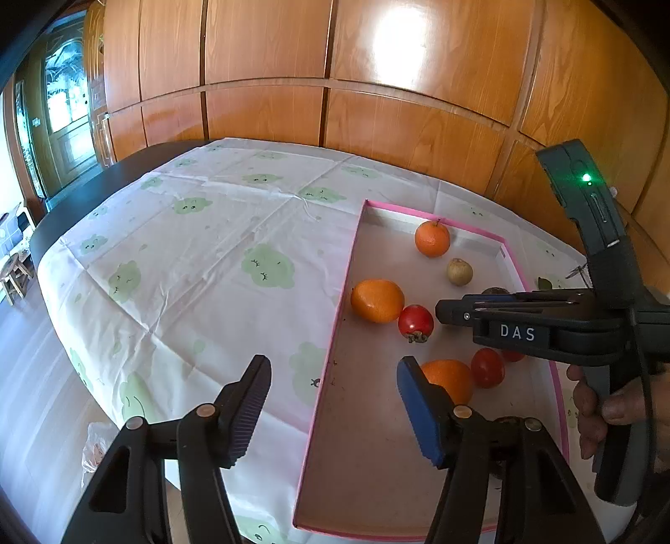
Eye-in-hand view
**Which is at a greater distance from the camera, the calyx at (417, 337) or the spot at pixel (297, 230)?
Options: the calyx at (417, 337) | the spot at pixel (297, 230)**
the spot at pixel (297, 230)

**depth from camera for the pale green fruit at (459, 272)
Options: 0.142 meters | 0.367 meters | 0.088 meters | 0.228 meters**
0.228 meters

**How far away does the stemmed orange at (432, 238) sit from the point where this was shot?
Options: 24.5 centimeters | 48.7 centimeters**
24.5 centimeters

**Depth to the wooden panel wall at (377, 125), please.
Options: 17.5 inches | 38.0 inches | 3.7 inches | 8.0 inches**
17.5 inches

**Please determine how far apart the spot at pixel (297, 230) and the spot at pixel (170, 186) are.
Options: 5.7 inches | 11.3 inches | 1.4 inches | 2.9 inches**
11.3 inches

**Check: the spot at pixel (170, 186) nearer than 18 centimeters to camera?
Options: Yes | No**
No

